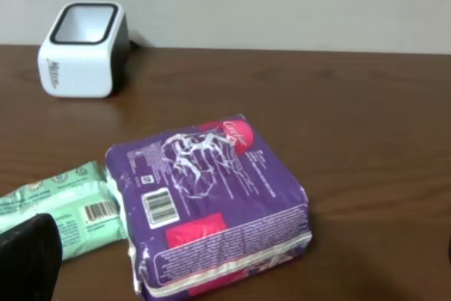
Input: Current distance from fingertips to the purple pack?
Output: 152 millimeters
Input: You're trying to reach the green packet. Move left or right?
Output: left
Input: Robot, how far forward along the gripper's pointing direction is the green packet from your fingertips?
Output: 160 millimeters
